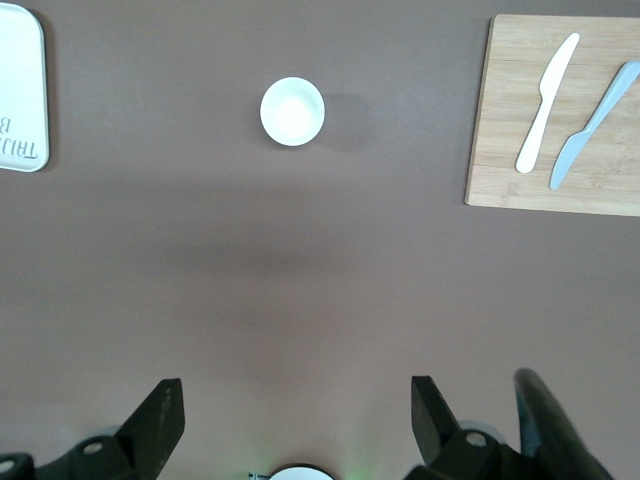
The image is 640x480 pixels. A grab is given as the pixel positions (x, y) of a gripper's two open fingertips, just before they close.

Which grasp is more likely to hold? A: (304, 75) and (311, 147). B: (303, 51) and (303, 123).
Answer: A

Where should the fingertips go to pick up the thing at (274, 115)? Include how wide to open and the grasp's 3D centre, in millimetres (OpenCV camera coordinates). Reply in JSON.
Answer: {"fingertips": [[297, 149], [308, 79]], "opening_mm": 90, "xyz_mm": [-26, -167, 509]}

